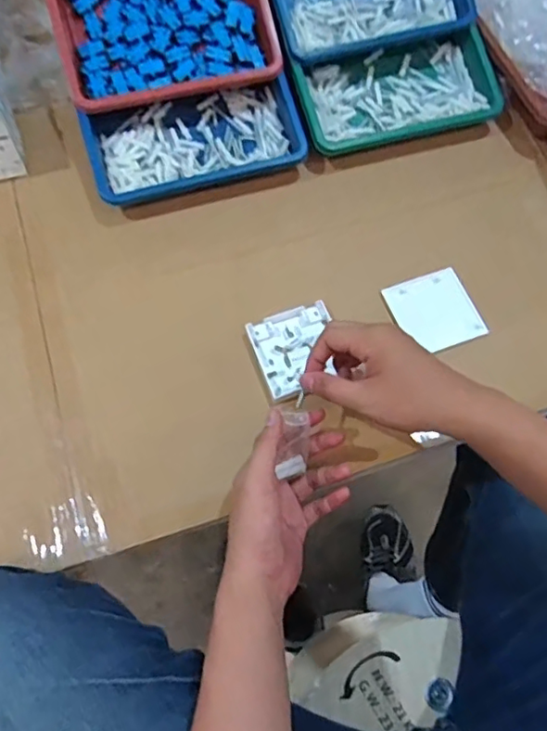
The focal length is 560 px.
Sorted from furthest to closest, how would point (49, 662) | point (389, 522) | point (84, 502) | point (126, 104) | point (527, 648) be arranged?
point (389, 522)
point (126, 104)
point (84, 502)
point (527, 648)
point (49, 662)

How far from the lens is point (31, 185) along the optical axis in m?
0.655

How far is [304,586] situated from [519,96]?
90.9 cm

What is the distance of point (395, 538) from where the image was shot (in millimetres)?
1140

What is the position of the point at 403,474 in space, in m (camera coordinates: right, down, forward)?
(0.271, 0.227, 1.154)

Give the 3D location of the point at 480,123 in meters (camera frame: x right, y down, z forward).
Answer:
(0.256, -0.299, 0.692)

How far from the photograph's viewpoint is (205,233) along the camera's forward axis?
25.04 inches

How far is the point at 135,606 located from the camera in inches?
43.84

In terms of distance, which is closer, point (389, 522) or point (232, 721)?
point (232, 721)

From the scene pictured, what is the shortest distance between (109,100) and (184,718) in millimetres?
596

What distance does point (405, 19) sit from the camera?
65.7cm

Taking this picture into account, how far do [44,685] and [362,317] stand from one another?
1.393 feet

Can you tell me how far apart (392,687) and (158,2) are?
764 mm

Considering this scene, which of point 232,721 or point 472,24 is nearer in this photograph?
point 232,721

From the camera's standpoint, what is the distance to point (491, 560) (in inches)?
21.17

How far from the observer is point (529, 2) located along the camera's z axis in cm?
68.6

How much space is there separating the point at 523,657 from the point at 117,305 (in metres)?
0.503

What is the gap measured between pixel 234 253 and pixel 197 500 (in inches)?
10.69

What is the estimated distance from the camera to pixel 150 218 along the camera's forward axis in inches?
25.16

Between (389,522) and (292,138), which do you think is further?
(389,522)

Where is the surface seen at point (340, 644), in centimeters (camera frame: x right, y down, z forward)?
(9.6, 39.9, 79.1)

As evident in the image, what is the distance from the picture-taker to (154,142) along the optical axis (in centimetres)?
65.1

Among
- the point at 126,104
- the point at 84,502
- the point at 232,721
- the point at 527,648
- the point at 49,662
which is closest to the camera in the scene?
the point at 232,721
